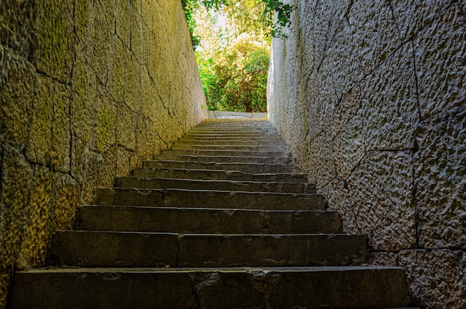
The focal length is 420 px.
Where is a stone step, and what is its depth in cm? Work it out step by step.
Location: (204, 249)
Opposite edges: (52, 249), (367, 251)
Apparent size = sqrt((367 - 52)^2 + (251 - 249)^2) = 315 px
Actual size: about 168.0 cm
Distance = focal length * actual size / apparent size = 420 * 168.0 / 315 = 224.0 cm
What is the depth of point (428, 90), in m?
1.87
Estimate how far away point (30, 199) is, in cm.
194.1
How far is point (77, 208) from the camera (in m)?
2.42
